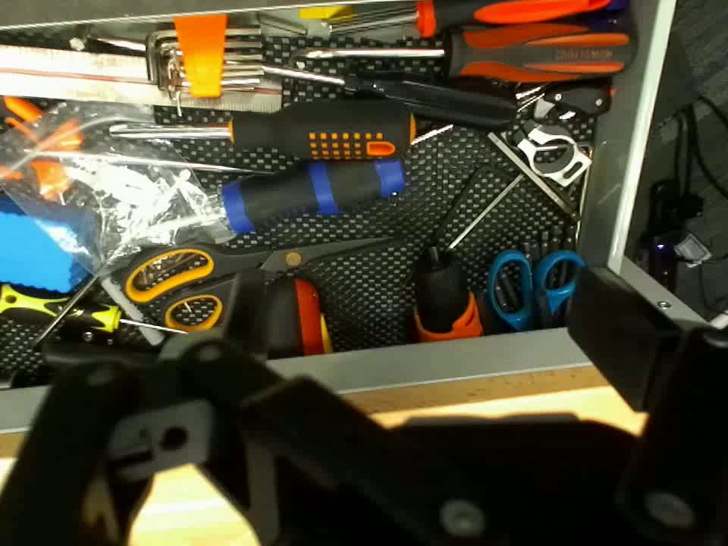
Operator: Let me know the depth of the point at (550, 323). Measure in millimeters.
Robot: 423mm
Operator: Estimate the real-world distance between the blue-banded handle at (317, 196) and the point at (184, 131). Measure in millimeters.
Robot: 85mm
Operator: What's the distance from my viewpoint to the blue-banded handle at (317, 196) (millimeters)?
Robot: 339mm
